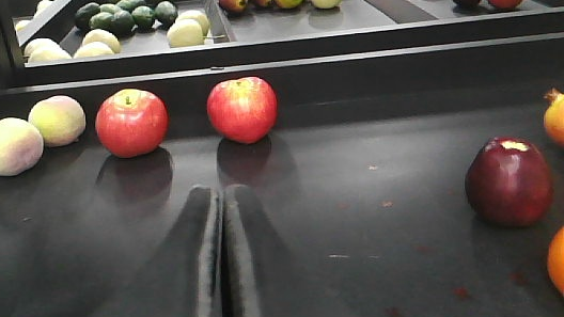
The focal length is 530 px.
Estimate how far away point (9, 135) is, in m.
0.70
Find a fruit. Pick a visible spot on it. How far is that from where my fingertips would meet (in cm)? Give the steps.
Where the fingertips would meet: pixel (219, 226), depth ≈ 12.0 cm
Fruit: pixel (507, 181), depth ≈ 49.4 cm
Ahead = object depth − fingertip depth = 49.4 − 12.0 = 37.4 cm
Right of the fingertips ≈ 26.8 cm
Down from the fingertips ≈ 5.1 cm
Distance = √(ahead² + right² + down²) = √(37.4² + 26.8² + 5.1²) = 46.3 cm
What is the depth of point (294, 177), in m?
0.65
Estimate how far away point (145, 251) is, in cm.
55.1
